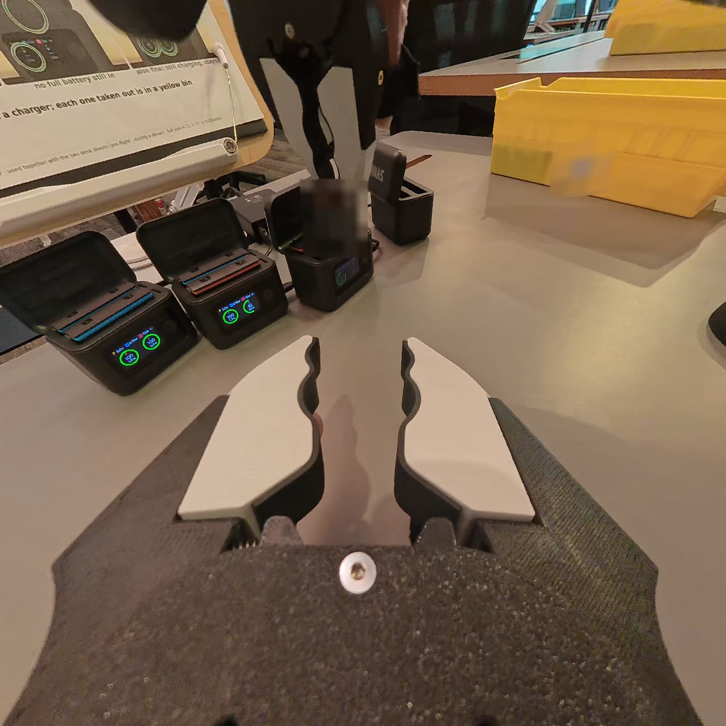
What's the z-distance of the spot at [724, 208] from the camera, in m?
Depth: 0.351 m.
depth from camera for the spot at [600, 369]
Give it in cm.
Approximately 21.2 cm.
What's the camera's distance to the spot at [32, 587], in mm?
Around 149 mm.
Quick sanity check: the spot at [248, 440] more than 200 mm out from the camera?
nope
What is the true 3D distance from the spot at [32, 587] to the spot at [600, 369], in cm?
34.9 cm
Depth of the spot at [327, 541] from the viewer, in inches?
6.0 in.
